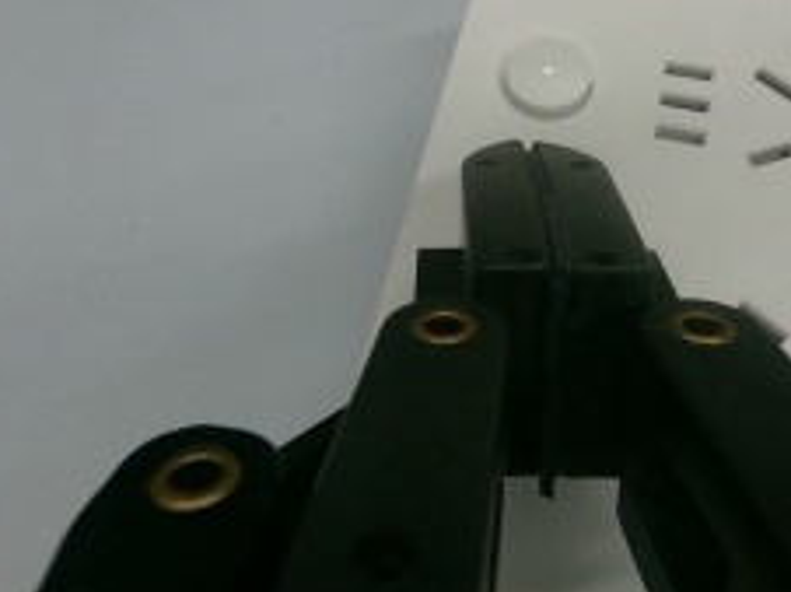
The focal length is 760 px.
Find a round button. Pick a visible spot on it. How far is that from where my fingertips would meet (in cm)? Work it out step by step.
Where the fingertips would meet: pixel (506, 212), depth ≈ 10.8 cm
Round button: pixel (547, 68), depth ≈ 12.4 cm
Forward = object depth − fingertip depth = 12.4 − 10.8 = 1.6 cm
Right of the fingertips ≈ 0.7 cm
Down from the fingertips ≈ -2.4 cm
Total distance = √(forward² + right² + down²) = √(1.6² + 0.7² + (-2.4)²) = 3.0 cm
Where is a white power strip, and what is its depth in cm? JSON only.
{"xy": [656, 61], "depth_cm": 12.6}
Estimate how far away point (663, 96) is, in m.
0.123
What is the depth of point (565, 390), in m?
0.082
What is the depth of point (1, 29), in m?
0.173
